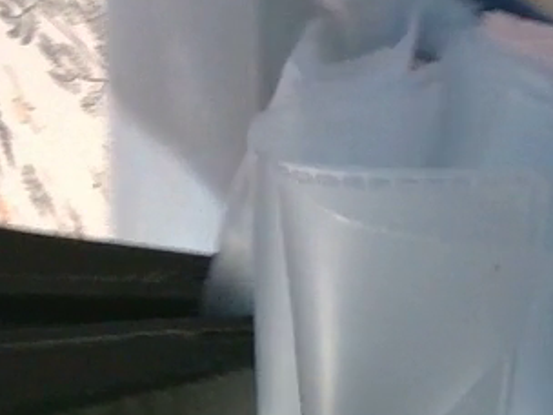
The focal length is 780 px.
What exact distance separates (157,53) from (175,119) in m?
0.012

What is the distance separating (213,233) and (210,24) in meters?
0.039

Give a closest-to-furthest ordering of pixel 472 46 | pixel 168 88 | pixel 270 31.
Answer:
1. pixel 472 46
2. pixel 270 31
3. pixel 168 88

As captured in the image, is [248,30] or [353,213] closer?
[353,213]

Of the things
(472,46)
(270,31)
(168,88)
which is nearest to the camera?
(472,46)

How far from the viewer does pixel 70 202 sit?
240mm

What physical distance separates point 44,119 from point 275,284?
0.150 metres

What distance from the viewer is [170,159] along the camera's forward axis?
15.4 cm

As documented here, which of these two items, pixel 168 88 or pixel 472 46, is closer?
pixel 472 46

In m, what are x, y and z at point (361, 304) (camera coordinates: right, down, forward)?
(0.011, 0.013, 0.102)

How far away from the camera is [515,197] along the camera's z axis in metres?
0.089

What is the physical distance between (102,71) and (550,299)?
5.16 inches

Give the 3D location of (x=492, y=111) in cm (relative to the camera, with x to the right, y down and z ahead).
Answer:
(2.5, -1.1, 8.8)

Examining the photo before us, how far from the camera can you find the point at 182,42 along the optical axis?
13.9 centimetres

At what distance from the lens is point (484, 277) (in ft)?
0.310

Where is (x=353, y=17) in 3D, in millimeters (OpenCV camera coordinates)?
(10, -24, 101)

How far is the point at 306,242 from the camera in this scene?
0.102 metres

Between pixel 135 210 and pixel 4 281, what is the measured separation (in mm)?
83

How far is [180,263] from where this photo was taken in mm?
101

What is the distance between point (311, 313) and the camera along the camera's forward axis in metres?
0.103

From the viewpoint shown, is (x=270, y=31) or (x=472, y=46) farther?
(x=270, y=31)

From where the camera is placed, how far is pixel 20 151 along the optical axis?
26.0 centimetres

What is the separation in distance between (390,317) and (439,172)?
0.82 inches
